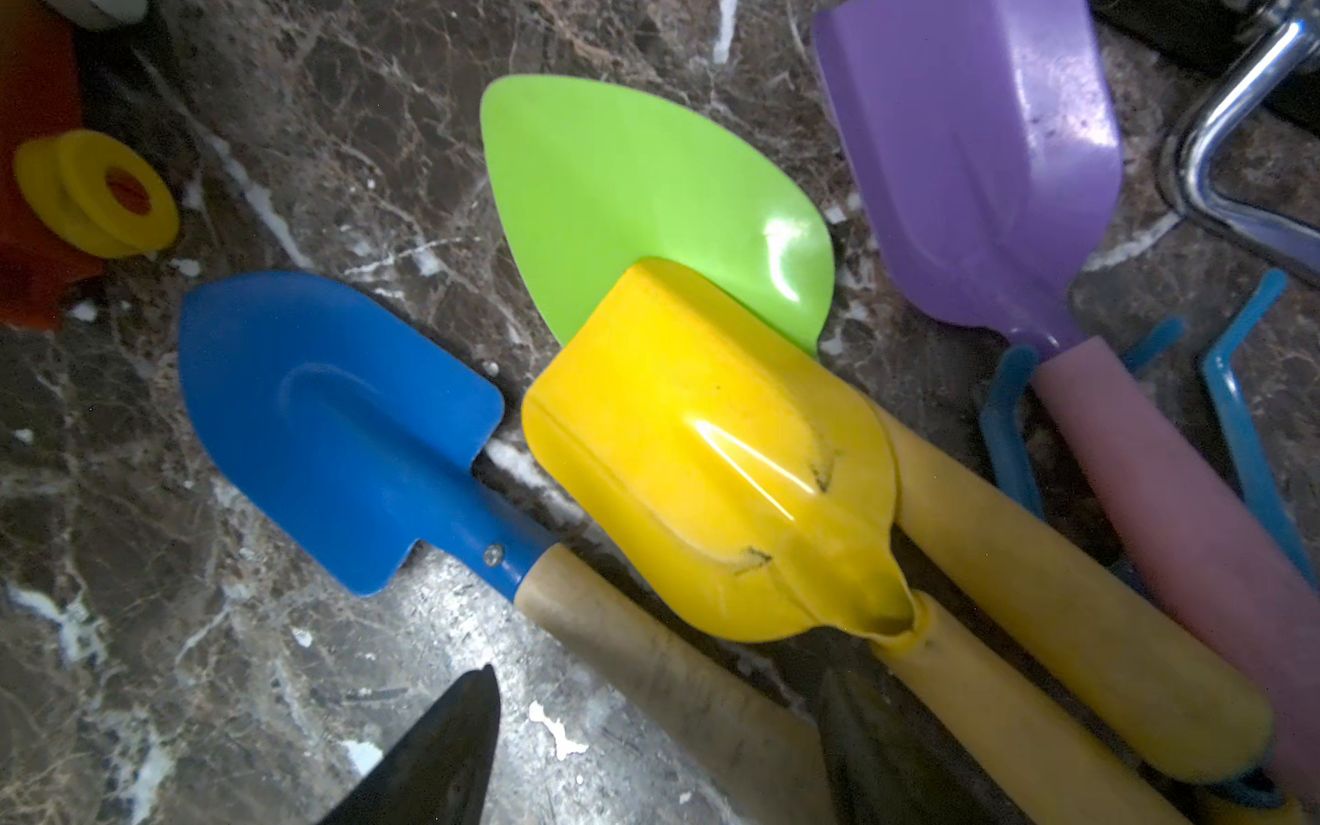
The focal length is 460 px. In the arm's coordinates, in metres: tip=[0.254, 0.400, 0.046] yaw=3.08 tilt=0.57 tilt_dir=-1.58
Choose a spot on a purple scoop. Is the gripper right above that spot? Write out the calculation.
Purple scoop: pixel (969, 95)
Going straight down, the gripper lands at: (657, 672)
Error right in the picture ≈ 0.081 m
Error up in the picture ≈ 0.134 m
Picture right, in the arm's axes = (cos(yaw), sin(yaw)) = (cos(3.08), sin(3.08)) = (-0.998, 0.062)
Picture up, in the arm's axes = (-sin(yaw), cos(yaw)) = (-0.062, -0.998)
Move = error right × picture right + error up × picture up = 0.081 × (-0.998, 0.062) + 0.134 × (-0.062, -0.998) = (-0.089, -0.129) m
Goal = tip + move = (0.254, 0.400) + (-0.089, -0.129) = (0.165, 0.271) m
Distance to move = √((-0.089)² + (-0.129)²) = 0.157 m
Lined up (within 0.02 m)? 0.157 ≥ 0.02, so no
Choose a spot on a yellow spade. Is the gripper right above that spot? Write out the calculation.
Yellow spade: pixel (735, 465)
Going straight down, the gripper lands at: (657, 672)
Error right in the picture ≈ 0.017 m
Error up in the picture ≈ 0.043 m
Picture right, in the arm's axes = (cos(yaw), sin(yaw)) = (cos(3.08), sin(3.08)) = (-0.998, 0.062)
Picture up, in the arm's axes = (-sin(yaw), cos(yaw)) = (-0.062, -0.998)
Move = error right × picture right + error up × picture up = 0.017 × (-0.998, 0.062) + 0.043 × (-0.062, -0.998) = (-0.020, -0.042) m
Goal = tip + move = (0.254, 0.400) + (-0.020, -0.042) = (0.234, 0.358) m
Distance to move = √((-0.020)² + (-0.042)²) = 0.047 m
Lined up (within 0.02 m)? 0.047 ≥ 0.02, so no
